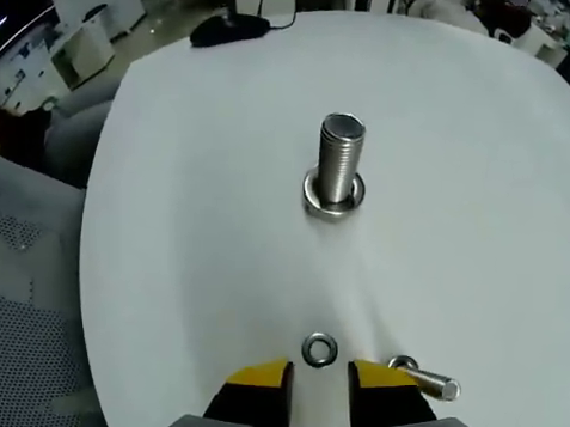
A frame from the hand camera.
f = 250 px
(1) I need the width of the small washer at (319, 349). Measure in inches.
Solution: 0.8 in
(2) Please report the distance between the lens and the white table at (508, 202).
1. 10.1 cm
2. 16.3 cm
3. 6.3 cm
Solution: 2. 16.3 cm
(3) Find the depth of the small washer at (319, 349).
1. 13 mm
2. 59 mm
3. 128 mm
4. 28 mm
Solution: 3. 128 mm
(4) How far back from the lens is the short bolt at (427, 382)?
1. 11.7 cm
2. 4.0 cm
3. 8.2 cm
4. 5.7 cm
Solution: 3. 8.2 cm
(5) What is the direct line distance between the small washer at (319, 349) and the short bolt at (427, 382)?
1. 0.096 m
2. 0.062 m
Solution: 2. 0.062 m
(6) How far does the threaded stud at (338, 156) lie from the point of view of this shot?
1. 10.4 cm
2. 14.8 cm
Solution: 1. 10.4 cm
